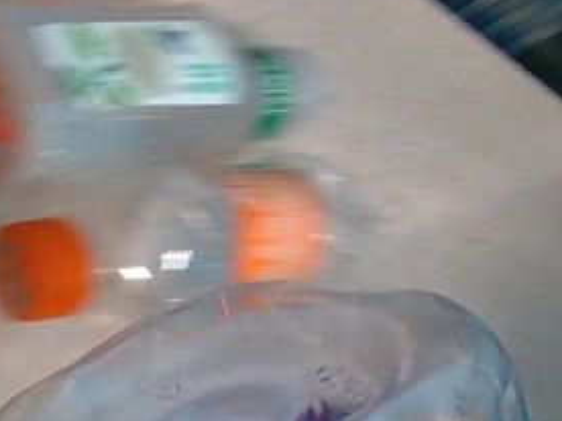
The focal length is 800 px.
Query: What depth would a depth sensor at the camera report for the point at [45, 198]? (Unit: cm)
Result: 23.4 cm
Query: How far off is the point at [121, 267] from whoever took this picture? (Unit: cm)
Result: 24.1 cm
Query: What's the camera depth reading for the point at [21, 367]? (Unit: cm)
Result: 25.5 cm
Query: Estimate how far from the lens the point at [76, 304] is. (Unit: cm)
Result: 23.1 cm
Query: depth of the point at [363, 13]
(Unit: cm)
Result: 50.6 cm
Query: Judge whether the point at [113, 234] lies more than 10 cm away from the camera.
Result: Yes
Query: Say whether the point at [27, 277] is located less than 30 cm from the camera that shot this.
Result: Yes
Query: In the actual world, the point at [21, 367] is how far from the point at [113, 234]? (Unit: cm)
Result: 5.6 cm
